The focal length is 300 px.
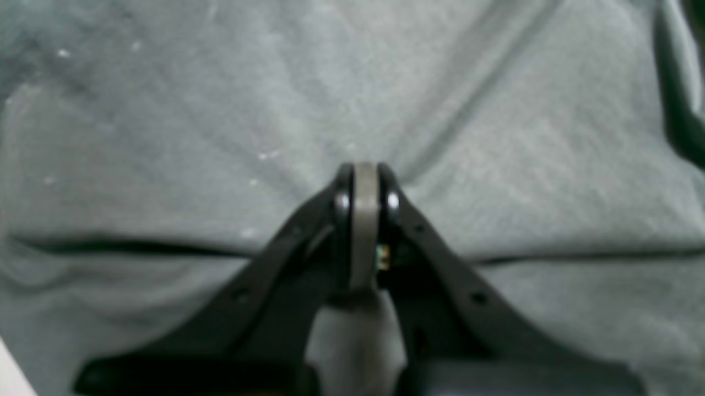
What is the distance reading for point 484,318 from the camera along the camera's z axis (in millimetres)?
57

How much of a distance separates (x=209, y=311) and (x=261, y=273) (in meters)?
0.013

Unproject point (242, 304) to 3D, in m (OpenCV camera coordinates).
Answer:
(-0.023, 0.021, 0.060)

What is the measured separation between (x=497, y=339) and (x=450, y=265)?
21 millimetres

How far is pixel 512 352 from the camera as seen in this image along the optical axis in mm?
50

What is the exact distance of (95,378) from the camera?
0.131ft

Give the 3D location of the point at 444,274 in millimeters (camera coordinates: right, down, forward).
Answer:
(19, 17, 68)

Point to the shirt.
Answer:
[192,137]

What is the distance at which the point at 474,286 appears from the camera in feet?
0.214

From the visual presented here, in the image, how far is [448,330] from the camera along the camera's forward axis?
6.3 cm

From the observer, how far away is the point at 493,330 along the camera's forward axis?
0.054 metres

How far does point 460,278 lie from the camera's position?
0.067m

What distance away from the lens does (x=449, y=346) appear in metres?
0.063
